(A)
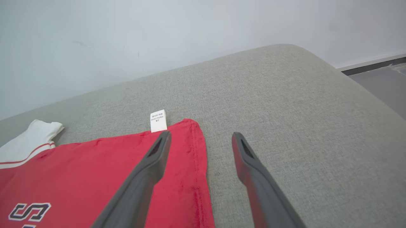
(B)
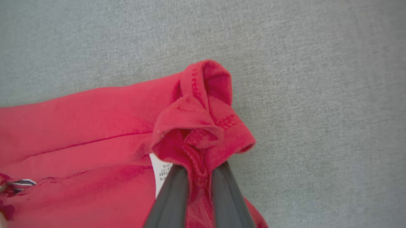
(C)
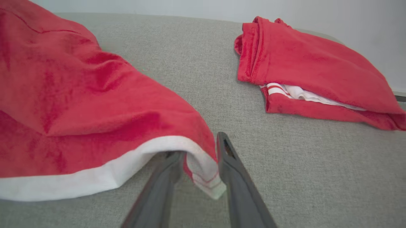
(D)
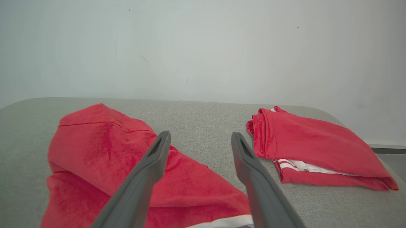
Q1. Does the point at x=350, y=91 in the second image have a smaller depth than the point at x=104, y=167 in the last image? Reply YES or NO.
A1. YES.

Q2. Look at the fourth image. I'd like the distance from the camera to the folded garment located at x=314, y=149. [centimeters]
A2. 26.2 cm.

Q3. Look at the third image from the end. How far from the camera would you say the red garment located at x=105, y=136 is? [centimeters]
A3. 12.2 cm.

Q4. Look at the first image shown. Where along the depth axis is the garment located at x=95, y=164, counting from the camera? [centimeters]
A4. 22.2 cm.

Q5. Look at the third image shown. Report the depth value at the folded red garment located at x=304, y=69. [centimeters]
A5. 19.8 cm.

